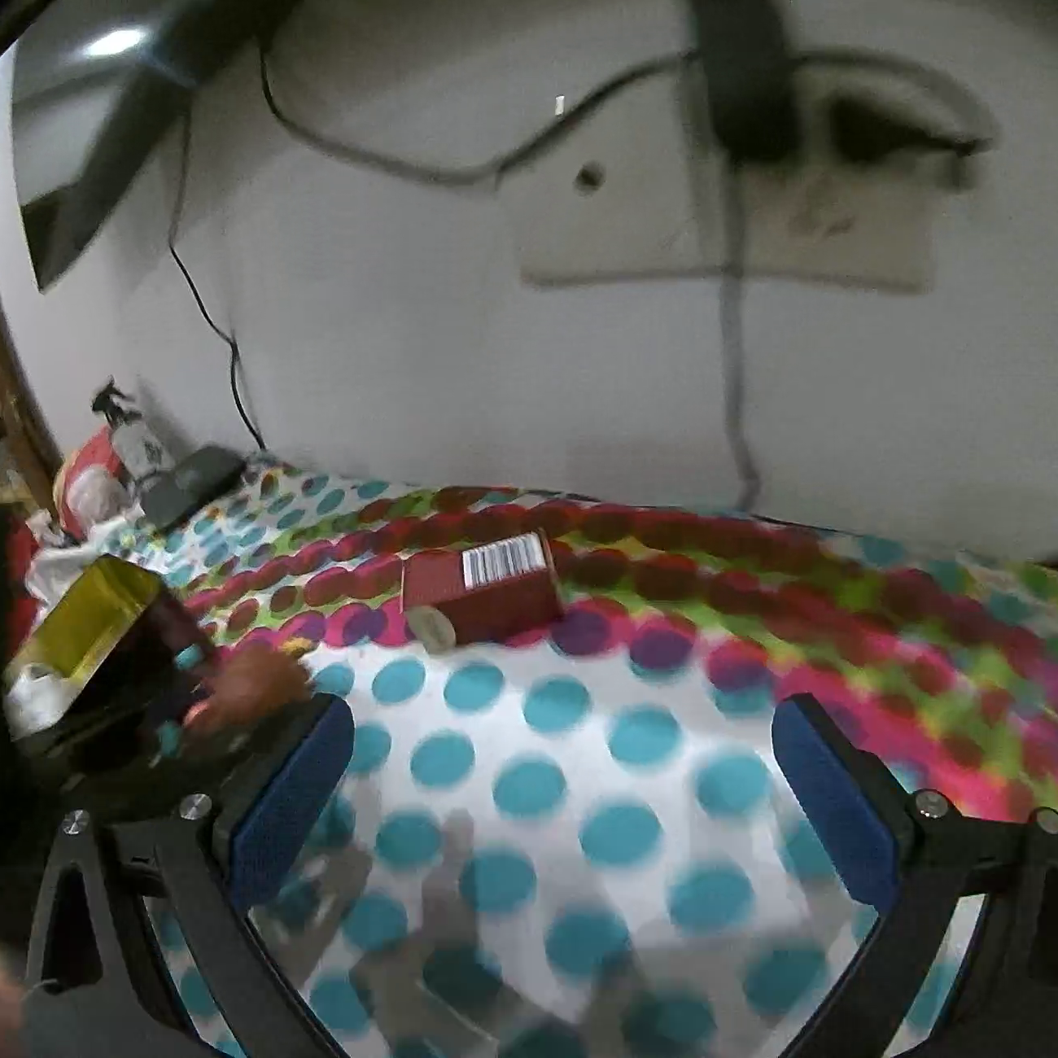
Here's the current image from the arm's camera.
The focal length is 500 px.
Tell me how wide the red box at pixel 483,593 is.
3.9 cm.

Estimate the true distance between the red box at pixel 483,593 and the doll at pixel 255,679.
9.5 cm.

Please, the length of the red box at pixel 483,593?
6.1 cm.

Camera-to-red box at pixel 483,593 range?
18.9 cm.

